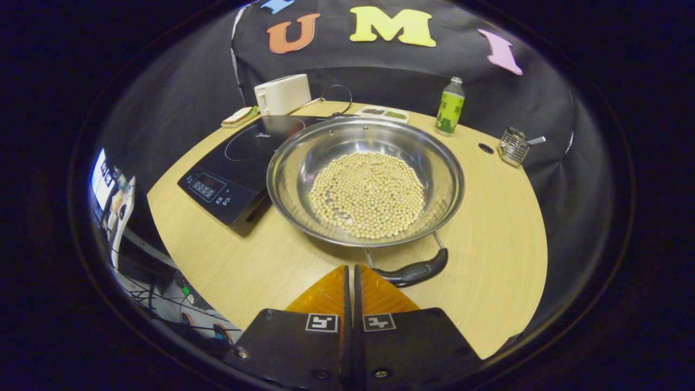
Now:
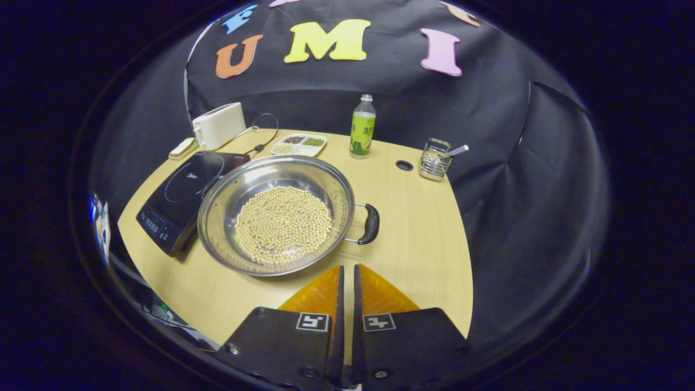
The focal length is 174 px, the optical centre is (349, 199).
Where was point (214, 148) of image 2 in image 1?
[281, 114]
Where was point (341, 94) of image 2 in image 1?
[416, 75]
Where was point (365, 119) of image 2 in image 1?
[456, 99]
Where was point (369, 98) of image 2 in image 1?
[459, 79]
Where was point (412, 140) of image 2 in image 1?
[484, 127]
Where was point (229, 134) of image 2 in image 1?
[295, 103]
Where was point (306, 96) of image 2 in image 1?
[378, 74]
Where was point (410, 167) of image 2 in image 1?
[491, 151]
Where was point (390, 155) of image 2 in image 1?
[471, 137]
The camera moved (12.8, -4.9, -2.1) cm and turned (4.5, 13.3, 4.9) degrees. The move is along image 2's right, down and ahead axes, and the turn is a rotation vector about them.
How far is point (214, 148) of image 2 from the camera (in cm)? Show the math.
Match in image 1: (281, 114)
Lens distortion: too large to triangulate
Estimated depth ≈ 49.1 cm
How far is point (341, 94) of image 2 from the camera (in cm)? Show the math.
Match in image 1: (416, 75)
Lens distortion: too large to triangulate
Estimated depth ≈ 59.5 cm
